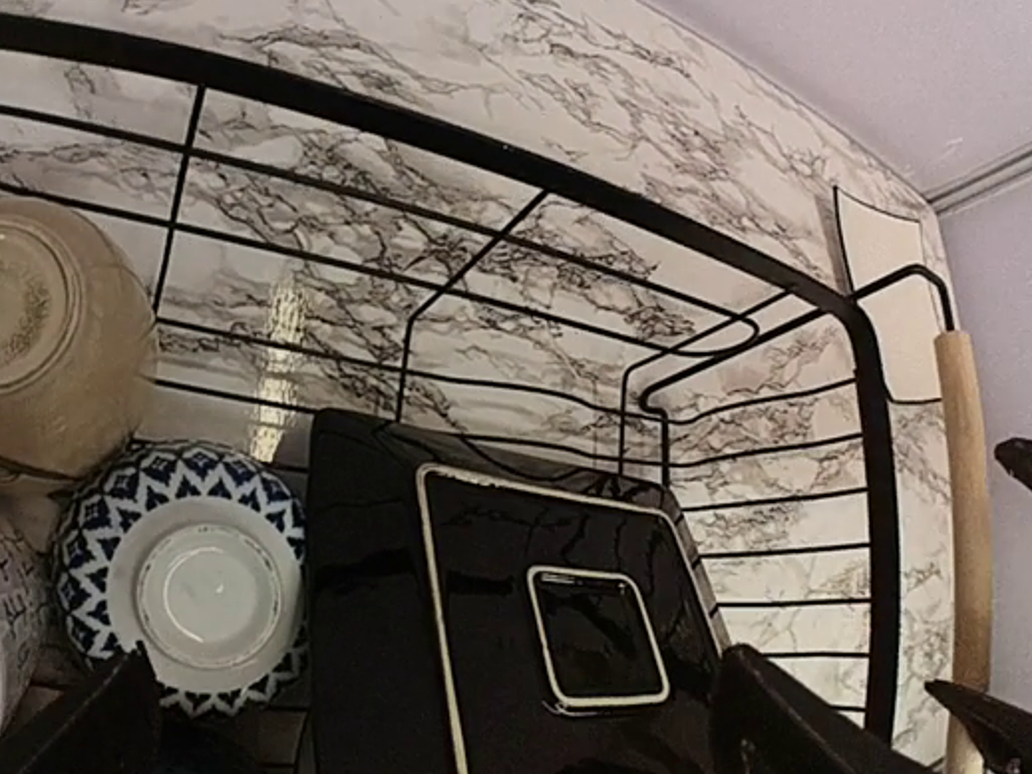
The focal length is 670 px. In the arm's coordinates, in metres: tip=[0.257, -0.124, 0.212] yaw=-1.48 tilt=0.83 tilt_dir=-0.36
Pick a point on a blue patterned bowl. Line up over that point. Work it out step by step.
Blue patterned bowl: pixel (177, 552)
Spot straight below the gripper: (264, 616)
Offset right in the image: about -0.029 m
Offset up in the image: about 0.021 m
Image right, in the arm's axes = (cos(yaw), sin(yaw)) = (cos(-1.48), sin(-1.48)) = (0.091, -0.996)
Image up, in the arm's axes = (-sin(yaw), cos(yaw)) = (0.996, 0.091)
Move = offset right * image right + offset up * image up = -0.029 * (0.091, -0.996) + 0.021 * (0.996, 0.091) = (0.018, 0.031) m
Goal = tip + move = (0.257, -0.124) + (0.018, 0.031) = (0.275, -0.093) m
Distance to move = sqrt(0.018^2 + 0.031^2) = 0.036 m
Already lined up (within 0.02 m)? 0.036 >= 0.02, so no
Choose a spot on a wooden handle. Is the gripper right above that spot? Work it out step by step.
Wooden handle: pixel (955, 355)
Spot straight below the gripper: (264, 616)
Offset right in the image: about 0.266 m
Offset up in the image: about 0.088 m
Image right, in the arm's axes = (cos(yaw), sin(yaw)) = (cos(-1.48), sin(-1.48)) = (0.091, -0.996)
Image up, in the arm's axes = (-sin(yaw), cos(yaw)) = (0.996, 0.091)
Move = offset right * image right + offset up * image up = 0.266 * (0.091, -0.996) + 0.088 * (0.996, 0.091) = (0.112, -0.257) m
Goal = tip + move = (0.257, -0.124) + (0.112, -0.257) = (0.369, -0.381) m
Distance to move = sqrt(0.112^2 + (-0.257)^2) = 0.280 m
Lined up (within 0.02 m)? 0.280 >= 0.02, so no
